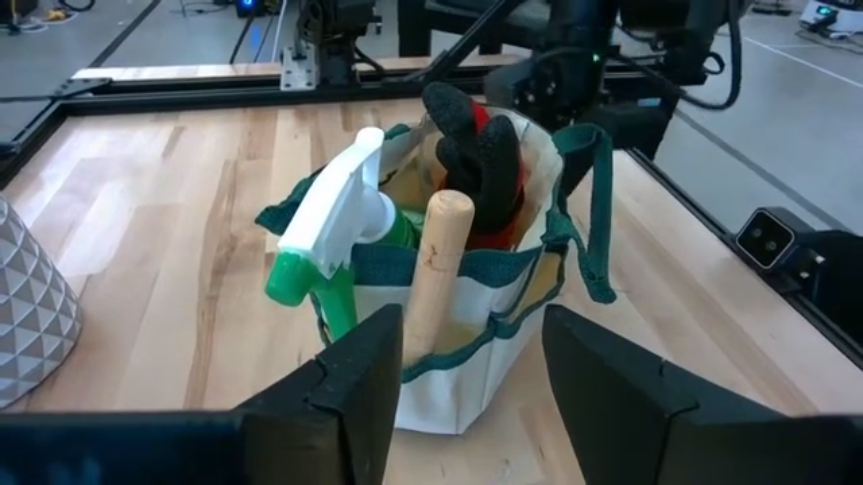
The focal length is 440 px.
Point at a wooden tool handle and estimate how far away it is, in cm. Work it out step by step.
Location: (438, 263)
Edge pixels: (415, 275), (453, 284)
Span in the image = sqrt((453 - 415)^2 + (284 - 275)^2) = 39 px
Physical span ≈ 1.7 cm
Distance = focal length * physical span / span in the image = 440 * 1.7 / 39 = 19.2 cm
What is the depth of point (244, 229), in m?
0.428
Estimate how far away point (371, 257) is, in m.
0.194
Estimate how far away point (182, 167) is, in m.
0.505
